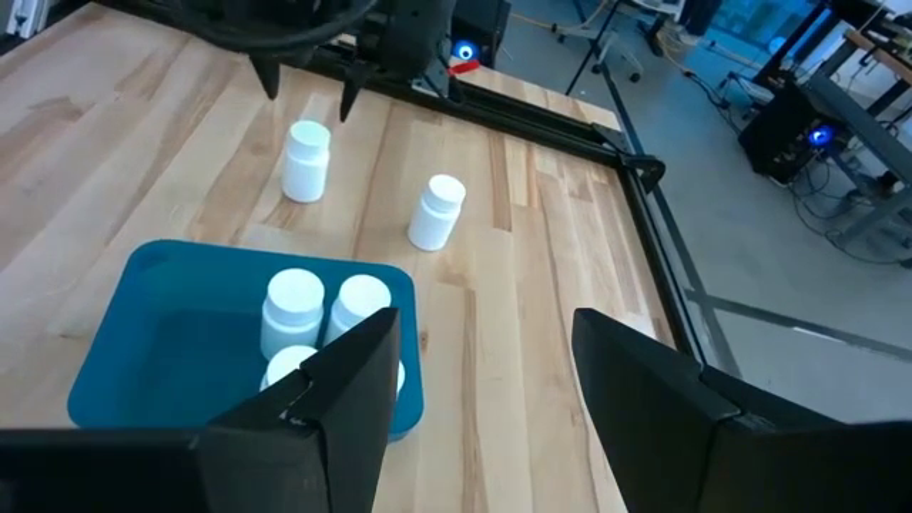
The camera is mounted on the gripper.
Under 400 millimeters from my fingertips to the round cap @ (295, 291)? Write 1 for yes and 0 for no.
1

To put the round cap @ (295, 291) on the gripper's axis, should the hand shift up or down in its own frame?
down

